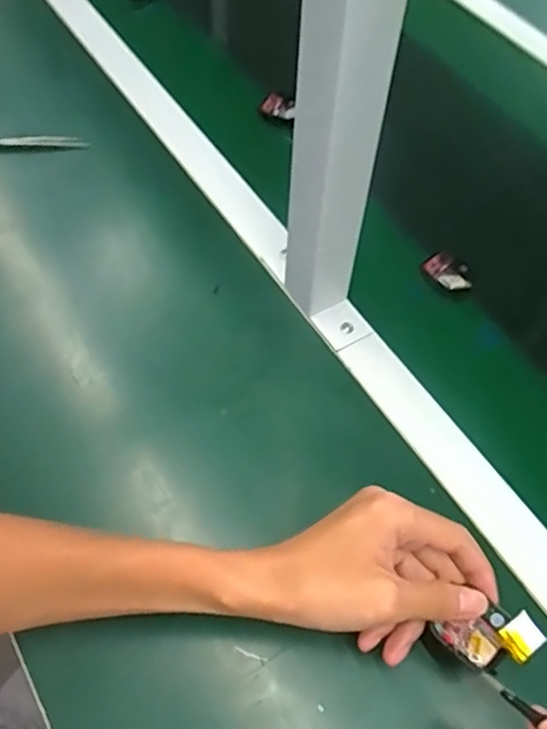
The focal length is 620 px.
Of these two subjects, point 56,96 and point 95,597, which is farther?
point 56,96

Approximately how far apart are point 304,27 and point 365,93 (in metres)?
0.049

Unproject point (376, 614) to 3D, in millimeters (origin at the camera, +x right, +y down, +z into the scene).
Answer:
(54, 131, 318)

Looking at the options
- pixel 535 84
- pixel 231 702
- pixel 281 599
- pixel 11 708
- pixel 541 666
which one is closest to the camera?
pixel 281 599

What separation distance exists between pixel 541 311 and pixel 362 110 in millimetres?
603

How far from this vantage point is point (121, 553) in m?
0.348

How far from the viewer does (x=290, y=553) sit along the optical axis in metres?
0.350

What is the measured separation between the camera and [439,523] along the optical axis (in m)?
0.345

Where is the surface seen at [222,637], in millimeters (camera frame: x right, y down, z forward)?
(-32, 173, 384)

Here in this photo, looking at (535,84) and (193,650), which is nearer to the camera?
(193,650)

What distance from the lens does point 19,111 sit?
2.144 feet

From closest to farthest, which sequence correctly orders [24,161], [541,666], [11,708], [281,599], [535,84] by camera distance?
1. [281,599]
2. [541,666]
3. [11,708]
4. [24,161]
5. [535,84]

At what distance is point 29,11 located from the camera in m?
0.740

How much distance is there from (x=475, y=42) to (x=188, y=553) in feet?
2.034

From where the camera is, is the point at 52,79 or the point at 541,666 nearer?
the point at 541,666

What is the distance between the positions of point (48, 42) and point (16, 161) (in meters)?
0.176

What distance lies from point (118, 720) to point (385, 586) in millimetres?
183

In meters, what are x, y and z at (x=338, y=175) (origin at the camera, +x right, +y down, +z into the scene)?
(0.042, -0.122, 0.408)

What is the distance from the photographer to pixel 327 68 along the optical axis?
0.347 meters

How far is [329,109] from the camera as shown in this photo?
36.3 centimetres

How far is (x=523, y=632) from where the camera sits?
0.336 m

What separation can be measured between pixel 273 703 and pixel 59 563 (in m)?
0.155

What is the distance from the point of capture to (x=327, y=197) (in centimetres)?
42.3
